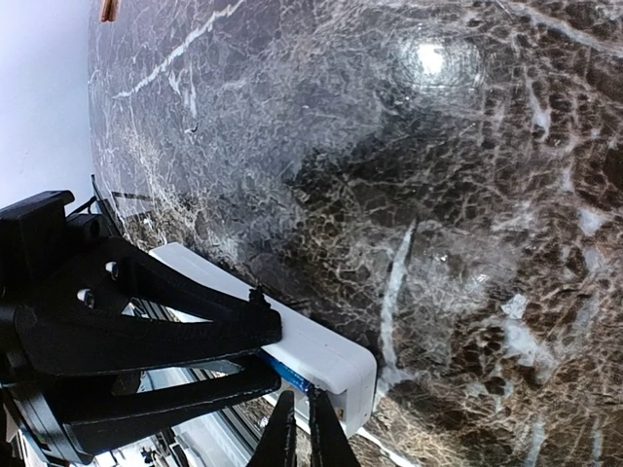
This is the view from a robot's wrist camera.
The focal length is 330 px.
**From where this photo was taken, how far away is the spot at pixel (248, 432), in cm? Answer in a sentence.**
The spot at pixel (248, 432) has a depth from the camera of 21.4 cm.

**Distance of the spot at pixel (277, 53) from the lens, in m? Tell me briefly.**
The depth of the spot at pixel (277, 53) is 0.097 m.

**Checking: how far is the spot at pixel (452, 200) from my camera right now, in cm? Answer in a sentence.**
In this image, the depth of the spot at pixel (452, 200) is roughly 6.8 cm.

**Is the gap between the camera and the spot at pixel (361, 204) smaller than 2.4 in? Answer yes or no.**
No.

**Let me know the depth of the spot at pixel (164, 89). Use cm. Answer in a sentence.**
Seen from the camera, the spot at pixel (164, 89) lies at a depth of 17.7 cm.

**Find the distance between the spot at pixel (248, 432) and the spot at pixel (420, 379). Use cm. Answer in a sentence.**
The distance separating the spot at pixel (248, 432) and the spot at pixel (420, 379) is roughly 18.1 cm.

